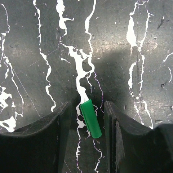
Give an estimate of the overall length of the small green pen cap at (91, 119).
4.2 cm
What does the small green pen cap at (91, 119) measure across?
1.4 cm
please estimate depth for the small green pen cap at (91, 119)
14.7 cm
